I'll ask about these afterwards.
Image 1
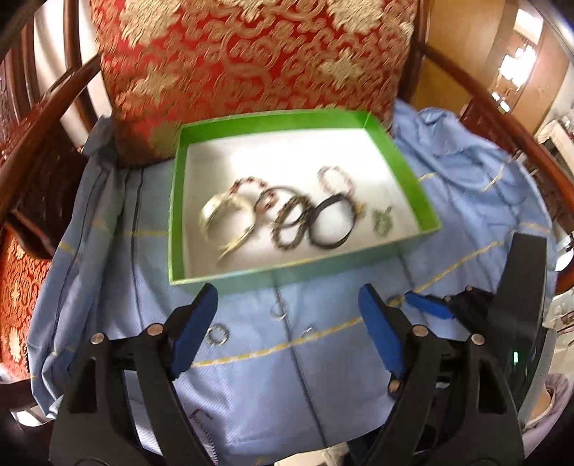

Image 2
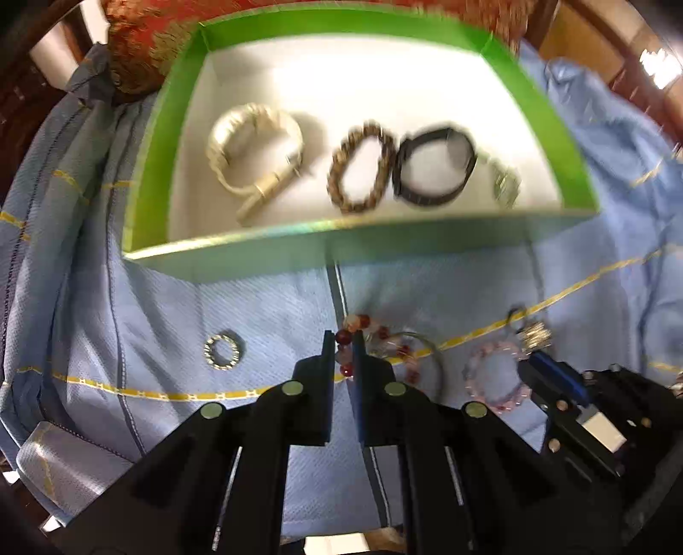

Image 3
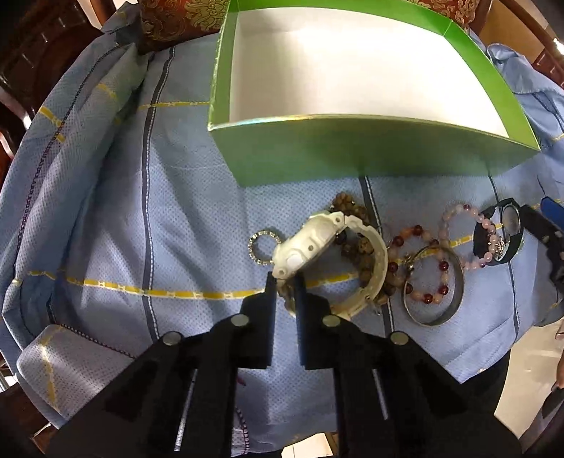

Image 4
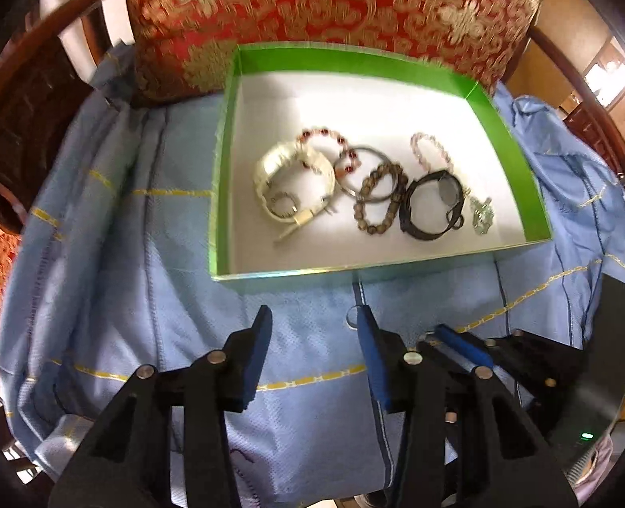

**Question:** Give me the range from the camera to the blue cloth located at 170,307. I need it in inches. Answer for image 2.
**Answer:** 5.7 in

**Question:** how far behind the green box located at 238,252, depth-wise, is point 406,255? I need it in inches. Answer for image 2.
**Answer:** 2.1 in

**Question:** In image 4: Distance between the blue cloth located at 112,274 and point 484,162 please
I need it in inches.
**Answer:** 15.8 in

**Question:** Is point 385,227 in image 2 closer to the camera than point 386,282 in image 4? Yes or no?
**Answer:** yes

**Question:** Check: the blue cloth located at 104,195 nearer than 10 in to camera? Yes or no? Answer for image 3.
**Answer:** yes

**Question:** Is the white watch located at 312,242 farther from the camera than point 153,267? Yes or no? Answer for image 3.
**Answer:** no

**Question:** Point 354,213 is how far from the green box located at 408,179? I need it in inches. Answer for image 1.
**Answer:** 3.4 in

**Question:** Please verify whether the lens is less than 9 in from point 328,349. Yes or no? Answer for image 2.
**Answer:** yes

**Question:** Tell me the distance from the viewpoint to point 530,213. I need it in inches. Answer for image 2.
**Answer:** 4.1 in

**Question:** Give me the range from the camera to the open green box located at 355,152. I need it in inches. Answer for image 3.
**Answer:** 4.4 in

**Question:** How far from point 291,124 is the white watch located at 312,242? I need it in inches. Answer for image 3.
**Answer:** 2.1 in

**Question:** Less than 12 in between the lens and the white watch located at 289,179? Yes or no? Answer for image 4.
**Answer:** yes

